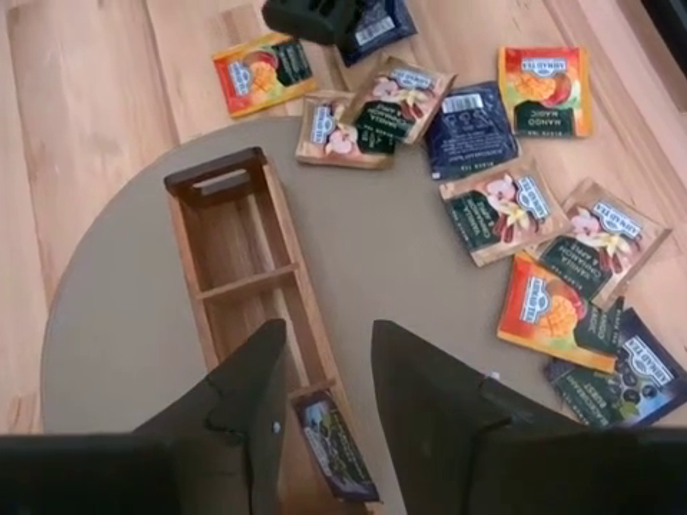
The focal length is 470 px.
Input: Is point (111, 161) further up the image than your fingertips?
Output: yes
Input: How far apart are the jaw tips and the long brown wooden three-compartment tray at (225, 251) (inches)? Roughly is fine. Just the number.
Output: 10
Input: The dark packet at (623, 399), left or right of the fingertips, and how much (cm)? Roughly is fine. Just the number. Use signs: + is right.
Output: +20
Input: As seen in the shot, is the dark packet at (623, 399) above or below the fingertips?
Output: below
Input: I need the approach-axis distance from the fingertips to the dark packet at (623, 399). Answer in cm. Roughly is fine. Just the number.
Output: 15
